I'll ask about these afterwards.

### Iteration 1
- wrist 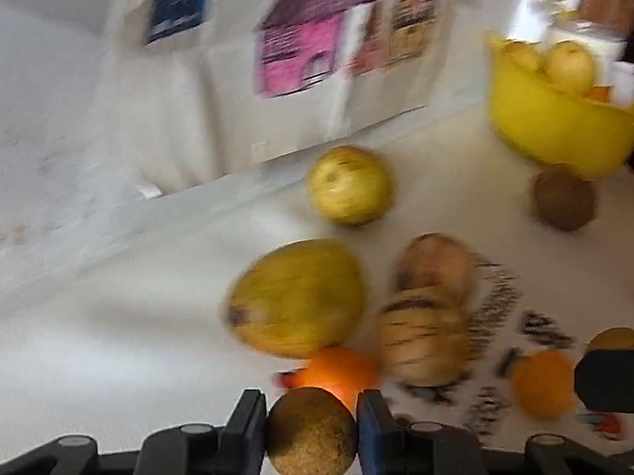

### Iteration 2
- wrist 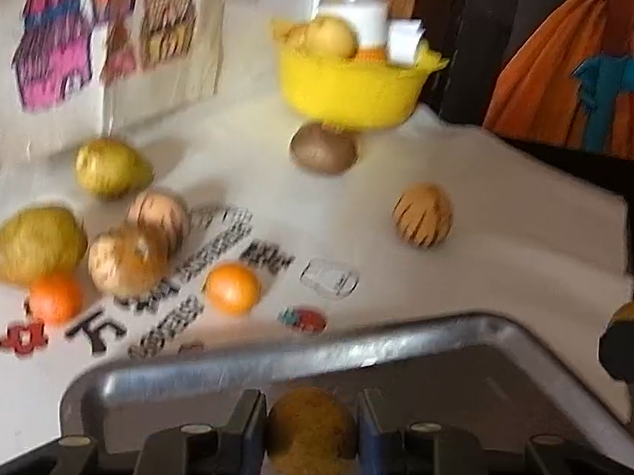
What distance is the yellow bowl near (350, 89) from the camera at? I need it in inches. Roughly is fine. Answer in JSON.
{"estimate_in": 23}
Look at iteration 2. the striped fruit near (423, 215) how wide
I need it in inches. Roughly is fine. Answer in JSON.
{"estimate_in": 2}
